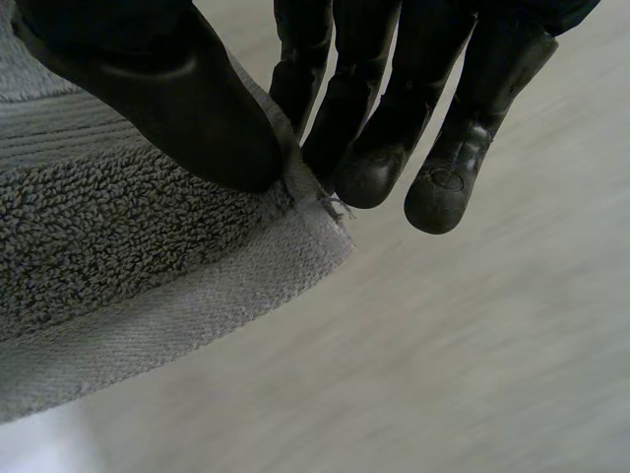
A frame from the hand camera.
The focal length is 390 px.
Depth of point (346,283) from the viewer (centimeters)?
48.7
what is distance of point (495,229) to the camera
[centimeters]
48.6
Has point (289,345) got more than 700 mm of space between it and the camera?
no
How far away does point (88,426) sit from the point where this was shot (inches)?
19.0
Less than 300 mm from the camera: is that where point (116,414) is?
no
